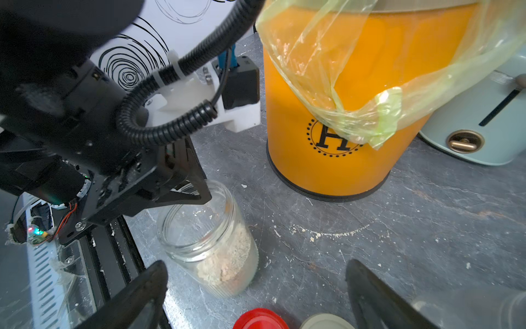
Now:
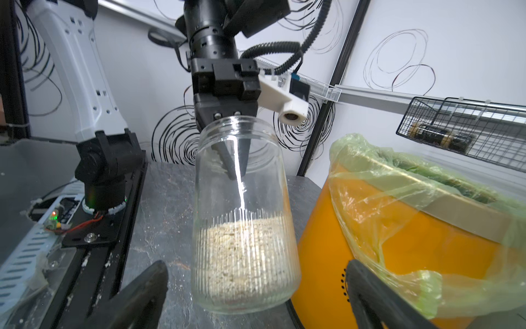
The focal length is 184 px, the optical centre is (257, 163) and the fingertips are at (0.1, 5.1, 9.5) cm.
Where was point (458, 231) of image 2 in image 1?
[423, 16]
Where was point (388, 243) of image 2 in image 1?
[341, 79]
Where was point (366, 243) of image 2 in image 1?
[318, 92]
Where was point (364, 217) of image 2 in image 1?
[305, 64]
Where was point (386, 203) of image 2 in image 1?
[326, 28]
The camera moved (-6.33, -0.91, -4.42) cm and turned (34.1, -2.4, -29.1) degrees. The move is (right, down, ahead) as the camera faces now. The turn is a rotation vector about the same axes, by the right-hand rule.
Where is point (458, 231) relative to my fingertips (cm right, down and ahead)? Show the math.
In image 1: (423, 16)
Lens distortion: small
With the camera's turn undone = (423, 16) rotated by (-34.1, 2.4, 29.1) degrees = (436, 228)
Parallax in x = 436 − 458 = -22 px
Pixels from centre = 436 − 257 = 179 px
Depth = (focal length × move right − pixels from centre × move ahead) / parallax = (184 × (-6.33) − 179 × (-4.42)) / (-22) = (-1164.72 − (-791.18)) / (-22) = -373.54 / (-22) = 17.0 cm
Right of the camera ≈ 18.7 cm
Down from the camera ≈ 5.9 cm
From the fingertips = (right, down, depth) − fingertips = (18.7, 5.9, 17.0) − (0.1, 5.1, 9.5) = (18.6, 0.8, 7.5) cm
Between the fingers? no
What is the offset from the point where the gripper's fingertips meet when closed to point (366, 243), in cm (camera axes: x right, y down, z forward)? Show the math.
In image 1: (318, 92)
Lens distortion: small
With the camera's turn undone = (318, 92) rotated by (-34.1, 2.4, 29.1) degrees = (326, 242)
Parallax in x = 326 − 366 = -40 px
Pixels from centre = 326 − 257 = 69 px
Depth = (focal length × move right − pixels from centre × move ahead) / parallax = (184 × (-6.33) − 69 × (-4.42)) / (-40) = (-1164.72 − (-304.98)) / (-40) = -859.74 / (-40) = 21.5 cm
Right of the camera ≈ 12.8 cm
Down from the camera ≈ 8.6 cm
From the fingertips = (right, down, depth) − fingertips = (12.8, 8.6, 21.5) − (0.1, 5.1, 9.5) = (12.7, 3.5, 12.0) cm
Between the fingers? no
